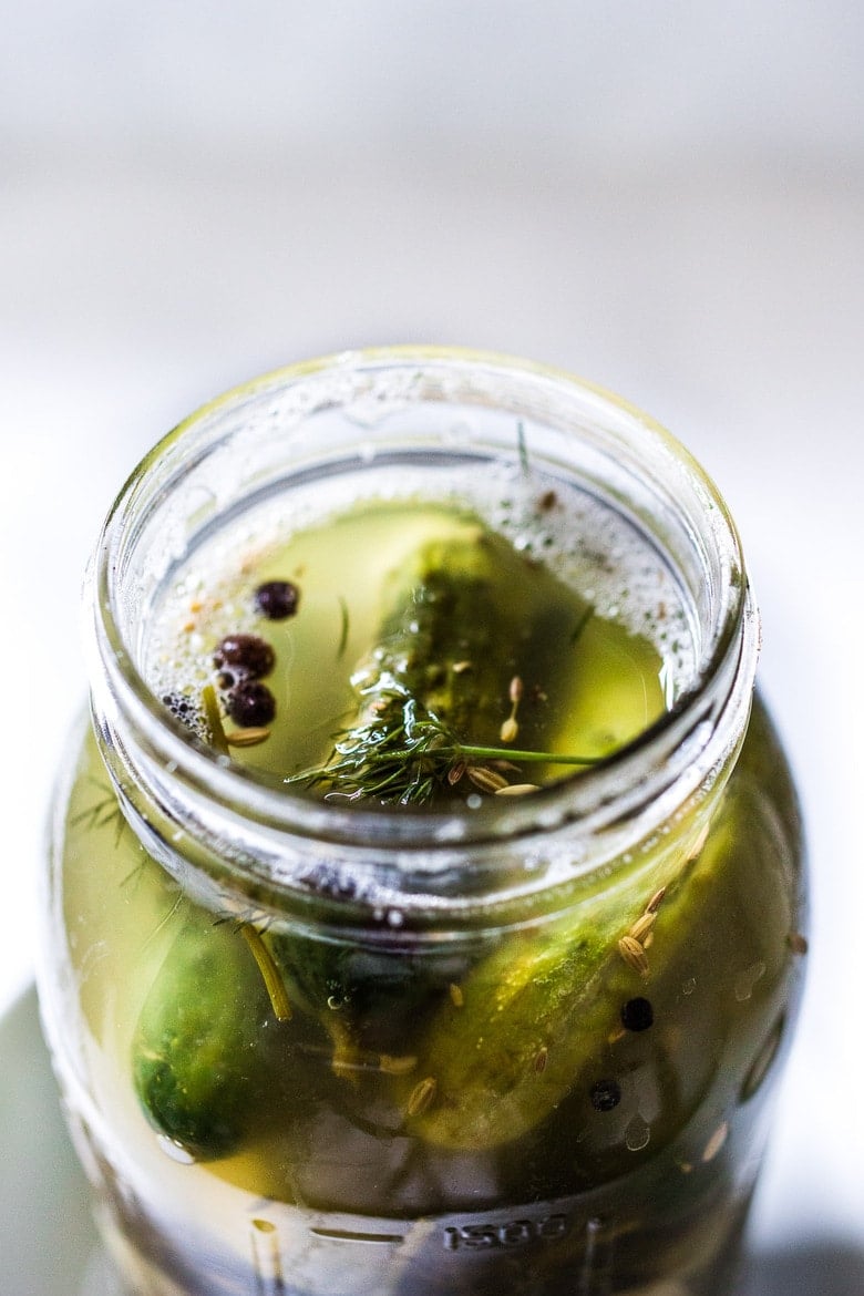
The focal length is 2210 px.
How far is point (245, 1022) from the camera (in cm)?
27.8
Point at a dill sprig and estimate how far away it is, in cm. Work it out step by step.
Position in the image: (414, 757)
Edges: (285, 780), (598, 757)
Span in the image = sqrt((598 - 285)**2 + (780 - 757)**2) = 314 px
Actual span ~ 4.2 cm
Distance from the camera = focal length * actual span / span in the image = 2210 * 4.2 / 314 = 29.6 cm
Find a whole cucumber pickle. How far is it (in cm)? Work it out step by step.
Position in the image: (203, 1039)
Edges: (194, 1156), (211, 915)
Span in the image = sqrt((211 - 194)**2 + (1156 - 915)**2) = 242 px
Actual span ~ 3.1 cm
Distance from the camera = focal length * actual span / span in the image = 2210 * 3.1 / 242 = 28.3 cm
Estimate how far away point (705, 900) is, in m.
0.294
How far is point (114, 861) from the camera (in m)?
0.301
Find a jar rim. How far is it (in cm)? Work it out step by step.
Position in the image: (441, 829)
Edges: (93, 621), (751, 688)
Span in the image = sqrt((751 - 93)**2 + (688 - 621)**2) = 661 px
Actual span ~ 8.1 cm
Distance from the camera = focal length * actual span / span in the image = 2210 * 8.1 / 661 = 27.1 cm
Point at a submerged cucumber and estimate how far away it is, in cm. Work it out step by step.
Position in the image: (559, 1004)
Edges: (420, 1135), (733, 835)
Span in the image = sqrt((733 - 420)**2 + (1135 - 835)**2) = 434 px
Actual span ~ 5.5 cm
Distance from the camera = focal length * actual span / span in the image = 2210 * 5.5 / 434 = 28.0 cm
